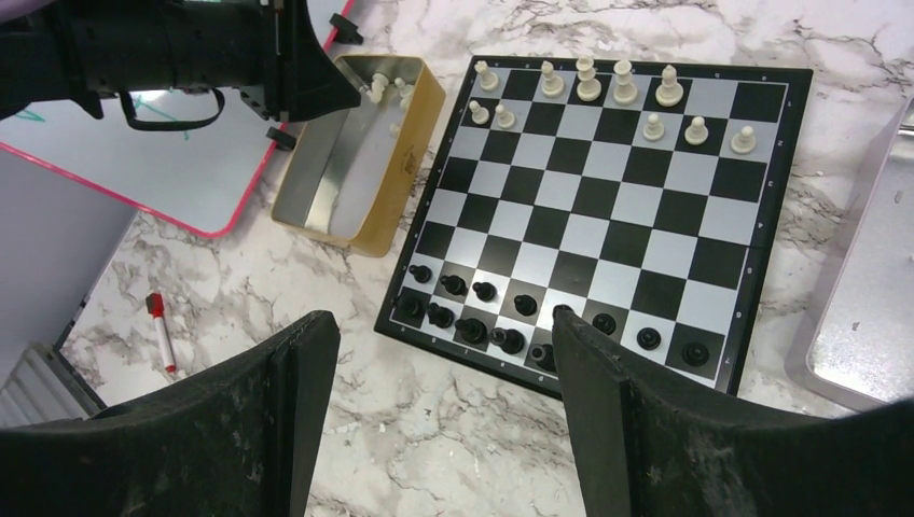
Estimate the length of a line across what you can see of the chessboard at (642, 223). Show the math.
Actual span ~ 27.9 cm
Edges: (430, 173), (769, 254)
Apparent span = sqrt((769 - 430)**2 + (254 - 173)**2) = 349 px
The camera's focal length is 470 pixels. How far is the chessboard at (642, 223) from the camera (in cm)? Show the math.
Depth = focal length * actual span / apparent span = 470 * 27.9 / 349 = 37.6 cm
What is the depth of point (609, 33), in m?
0.43
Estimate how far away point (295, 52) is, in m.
0.35
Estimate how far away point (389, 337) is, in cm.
41.4
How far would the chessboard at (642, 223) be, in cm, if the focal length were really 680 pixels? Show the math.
Depth = focal length * actual span / apparent span = 680 * 27.9 / 349 = 54.4 cm
